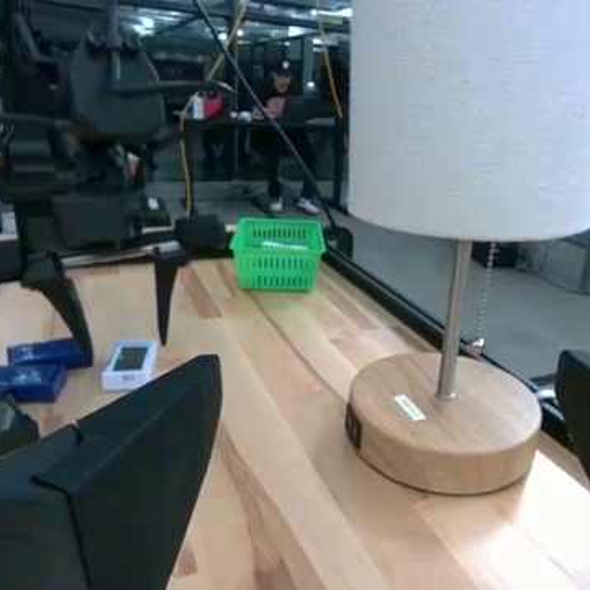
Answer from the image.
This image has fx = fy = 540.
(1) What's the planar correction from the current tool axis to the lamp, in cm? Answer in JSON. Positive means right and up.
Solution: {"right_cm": 5, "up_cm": 6}
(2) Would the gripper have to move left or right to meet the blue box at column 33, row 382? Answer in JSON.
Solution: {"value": "left"}
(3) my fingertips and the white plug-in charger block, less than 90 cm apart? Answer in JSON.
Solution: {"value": true}
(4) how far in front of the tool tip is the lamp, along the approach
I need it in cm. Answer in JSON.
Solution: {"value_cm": 18}
